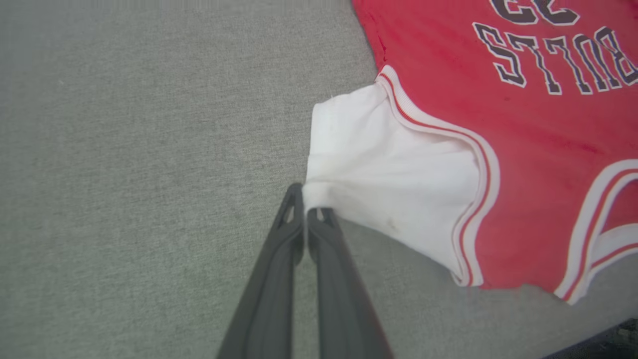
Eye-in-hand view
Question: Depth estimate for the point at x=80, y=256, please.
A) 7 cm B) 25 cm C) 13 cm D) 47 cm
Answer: C

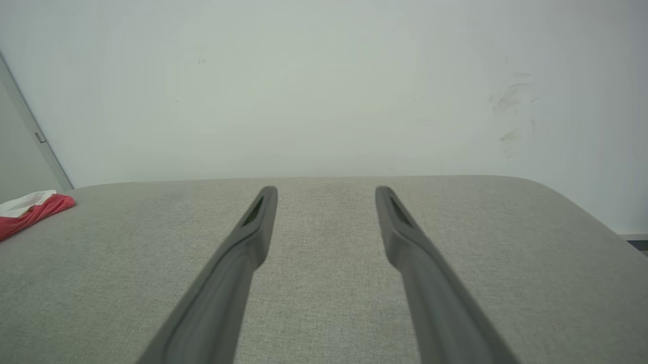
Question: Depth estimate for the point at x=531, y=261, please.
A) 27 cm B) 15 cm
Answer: A

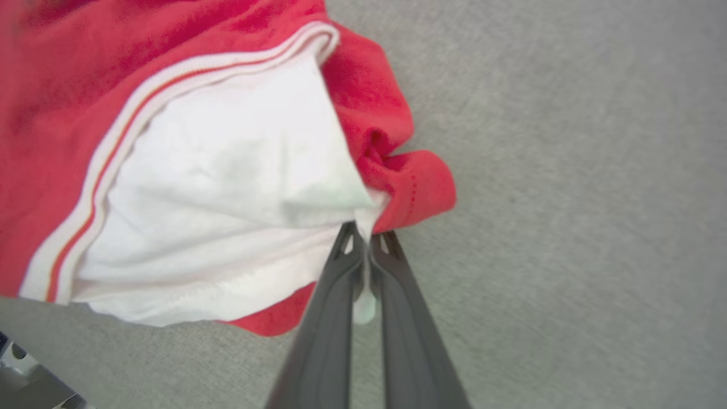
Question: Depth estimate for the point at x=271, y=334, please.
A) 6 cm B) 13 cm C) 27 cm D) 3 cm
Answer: B

